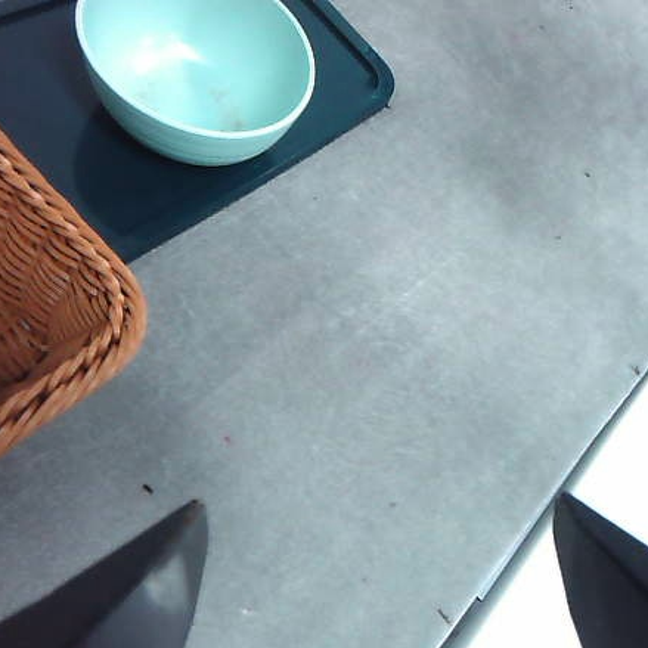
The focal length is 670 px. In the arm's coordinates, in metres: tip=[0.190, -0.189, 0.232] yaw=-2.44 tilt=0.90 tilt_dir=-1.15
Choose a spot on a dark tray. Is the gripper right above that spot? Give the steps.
Dark tray: pixel (12, 52)
Spot straight below the gripper: (234, 635)
Gap right in the picture ≈ -0.153 m
Gap up in the picture ≈ 0.289 m
Picture right, in the arm's axes = (cos(yaw), sin(yaw)) = (cos(-2.44), sin(-2.44)) = (-0.764, -0.645)
Picture up, in the arm's axes = (-sin(yaw), cos(yaw)) = (0.645, -0.764)
Move = gap right × picture right + gap up × picture up = -0.153 × (-0.764, -0.645) + 0.289 × (0.645, -0.764) = (0.303, -0.122) m
Target = tip + move = (0.190, -0.189) + (0.303, -0.122) = (0.493, -0.311) m
Distance to move = √(0.303² + (-0.122)²) = 0.327 m
Lined up (within 0.02 m)? 0.327 ≥ 0.02, so no
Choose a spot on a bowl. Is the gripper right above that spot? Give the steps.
Bowl: pixel (205, 80)
Spot straight below the gripper: (234, 635)
Gap right in the picture ≈ -0.051 m
Gap up in the picture ≈ 0.306 m
Picture right, in the arm's axes = (cos(yaw), sin(yaw)) = (cos(-2.44), sin(-2.44)) = (-0.764, -0.645)
Picture up, in the arm's axes = (-sin(yaw), cos(yaw)) = (0.645, -0.764)
Move = gap right × picture right + gap up × picture up = -0.051 × (-0.764, -0.645) + 0.306 × (0.645, -0.764) = (0.236, -0.201) m
Target = tip + move = (0.190, -0.189) + (0.236, -0.201) = (0.426, -0.390) m
Distance to move = √(0.236² + (-0.201)²) = 0.310 m
Lined up (within 0.02 m)? 0.310 ≥ 0.02, so no
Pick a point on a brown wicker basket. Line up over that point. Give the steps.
Brown wicker basket: pixel (22, 313)
Spot straight below the gripper: (234, 635)
Gap right in the picture ≈ -0.112 m
Gap up in the picture ≈ 0.131 m
Picture right, in the arm's axes = (cos(yaw), sin(yaw)) = (cos(-2.44), sin(-2.44)) = (-0.764, -0.645)
Picture up, in the arm's axes = (-sin(yaw), cos(yaw)) = (0.645, -0.764)
Move = gap right × picture right + gap up × picture up = -0.112 × (-0.764, -0.645) + 0.131 × (0.645, -0.764) = (0.170, -0.028) m
Target = tip + move = (0.190, -0.189) + (0.170, -0.028) = (0.360, -0.217) m
Distance to move = √(0.170² + (-0.028)²) = 0.172 m
Lined up before moving (within 0.02 m)? 0.172 ≥ 0.02, so no
